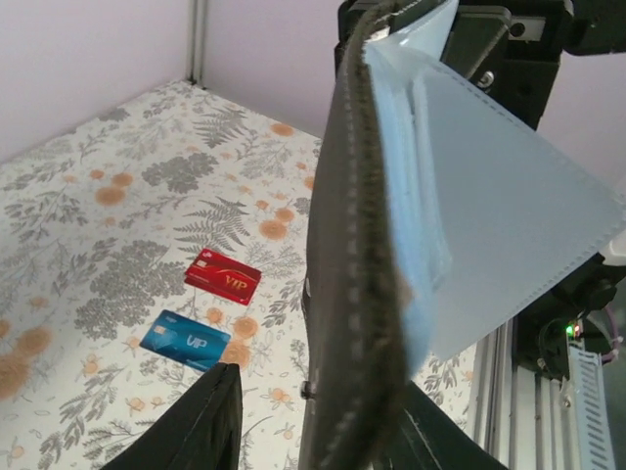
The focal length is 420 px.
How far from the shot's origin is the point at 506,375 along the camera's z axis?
53.4cm

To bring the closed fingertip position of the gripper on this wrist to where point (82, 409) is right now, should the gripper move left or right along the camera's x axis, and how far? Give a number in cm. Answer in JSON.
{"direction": "left", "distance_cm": 21.5}

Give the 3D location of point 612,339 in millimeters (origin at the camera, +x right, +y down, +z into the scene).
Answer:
(426, 148, 610)

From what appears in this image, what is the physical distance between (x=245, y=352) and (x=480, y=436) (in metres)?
0.277

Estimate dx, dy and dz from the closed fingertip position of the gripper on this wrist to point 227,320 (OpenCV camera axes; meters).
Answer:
(-0.100, 0.066, 0.400)

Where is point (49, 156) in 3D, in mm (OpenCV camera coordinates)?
(-402, -120, 627)

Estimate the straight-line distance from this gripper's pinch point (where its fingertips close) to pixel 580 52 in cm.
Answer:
27.0

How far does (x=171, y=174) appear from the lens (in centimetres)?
66.0

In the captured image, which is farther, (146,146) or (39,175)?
(146,146)

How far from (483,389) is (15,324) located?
53.0cm

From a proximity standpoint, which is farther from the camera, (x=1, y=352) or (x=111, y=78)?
(x=111, y=78)

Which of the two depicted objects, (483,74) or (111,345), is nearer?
(483,74)

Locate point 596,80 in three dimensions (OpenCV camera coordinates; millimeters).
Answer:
(457, -249, 692)

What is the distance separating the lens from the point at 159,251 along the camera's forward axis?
54.5 centimetres

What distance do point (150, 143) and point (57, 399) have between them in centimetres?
44.6

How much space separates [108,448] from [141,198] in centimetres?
34.6

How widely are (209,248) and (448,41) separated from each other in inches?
17.98

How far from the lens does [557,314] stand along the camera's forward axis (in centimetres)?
57.0

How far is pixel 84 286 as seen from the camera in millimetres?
481

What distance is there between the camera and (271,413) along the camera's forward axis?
0.428 meters

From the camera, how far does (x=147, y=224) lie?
57.4 centimetres

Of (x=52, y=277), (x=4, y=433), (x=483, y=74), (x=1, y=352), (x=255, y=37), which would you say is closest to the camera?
(x=483, y=74)

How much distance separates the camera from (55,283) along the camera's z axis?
0.475 metres

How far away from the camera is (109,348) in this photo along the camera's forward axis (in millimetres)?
436

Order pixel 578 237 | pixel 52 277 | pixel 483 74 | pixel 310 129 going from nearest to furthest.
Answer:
pixel 578 237, pixel 483 74, pixel 52 277, pixel 310 129

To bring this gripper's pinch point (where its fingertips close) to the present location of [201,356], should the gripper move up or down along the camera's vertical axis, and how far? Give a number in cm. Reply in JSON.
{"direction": "down", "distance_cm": 9.7}

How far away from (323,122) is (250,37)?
225mm
